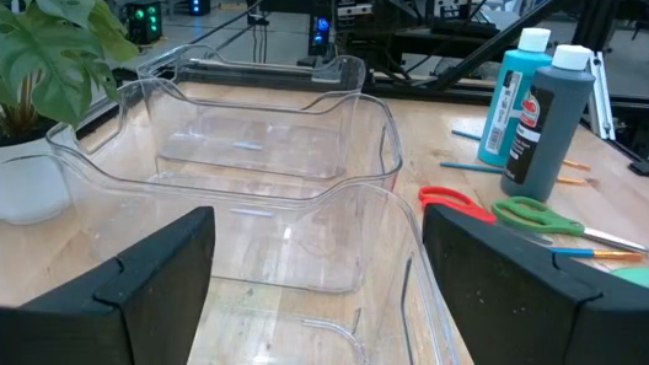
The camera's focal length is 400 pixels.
Would a rightward swipe starting at the dark bottle at x=556, y=98, as seen by the camera, head toward the plant? no
Which way, right or left, should you tell someone standing in front of the camera and facing it to turn so the dark bottle at x=556, y=98 is straight ahead? left
If I put my fingers on the left side of the light blue bottle at x=524, y=59, from the camera's view, are they between the light blue bottle at x=524, y=59 and the plant? yes
